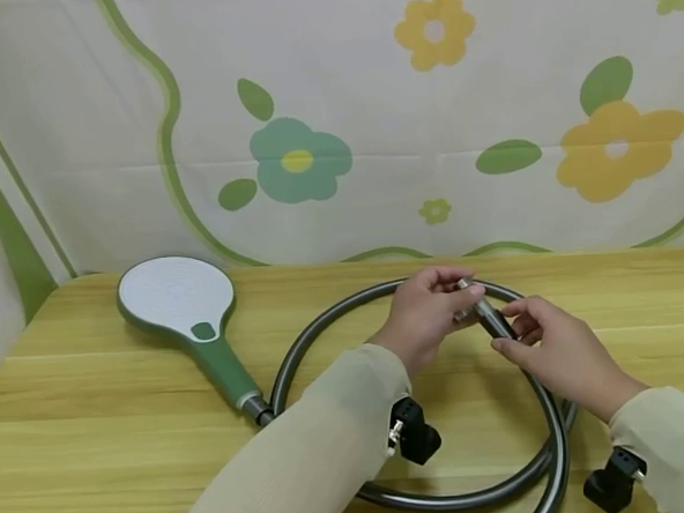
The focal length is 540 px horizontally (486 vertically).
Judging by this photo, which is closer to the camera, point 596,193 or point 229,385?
point 229,385

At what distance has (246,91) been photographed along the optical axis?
58.9 centimetres

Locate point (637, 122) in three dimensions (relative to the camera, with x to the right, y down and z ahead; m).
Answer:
(0.340, -0.171, 0.580)

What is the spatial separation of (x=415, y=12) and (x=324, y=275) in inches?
14.49

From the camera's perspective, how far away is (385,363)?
0.411 m

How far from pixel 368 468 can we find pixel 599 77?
0.486 meters

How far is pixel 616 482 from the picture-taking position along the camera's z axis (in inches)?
15.27

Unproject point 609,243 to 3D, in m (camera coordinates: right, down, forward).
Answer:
(0.360, -0.020, 0.690)

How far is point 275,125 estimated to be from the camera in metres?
0.614

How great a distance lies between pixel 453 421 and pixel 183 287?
36.3 cm

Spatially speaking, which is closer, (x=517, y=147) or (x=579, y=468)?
(x=579, y=468)

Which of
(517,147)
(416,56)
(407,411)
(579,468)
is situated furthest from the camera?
(517,147)

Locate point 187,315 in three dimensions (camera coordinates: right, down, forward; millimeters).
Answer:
(-173, 73, 633)

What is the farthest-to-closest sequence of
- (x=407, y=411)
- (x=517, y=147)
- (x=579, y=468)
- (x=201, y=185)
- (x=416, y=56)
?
(x=201, y=185), (x=517, y=147), (x=416, y=56), (x=579, y=468), (x=407, y=411)

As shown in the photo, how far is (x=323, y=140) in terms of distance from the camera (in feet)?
2.040

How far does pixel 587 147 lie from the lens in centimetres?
60.3

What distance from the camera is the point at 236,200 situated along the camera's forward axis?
2.255 feet

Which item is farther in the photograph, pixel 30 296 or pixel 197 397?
pixel 30 296

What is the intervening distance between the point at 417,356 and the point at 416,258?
0.287 m

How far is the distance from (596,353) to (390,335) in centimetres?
16.8

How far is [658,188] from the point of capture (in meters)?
0.634

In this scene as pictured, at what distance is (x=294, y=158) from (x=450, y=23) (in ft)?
0.798

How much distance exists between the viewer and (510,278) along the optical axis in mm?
653
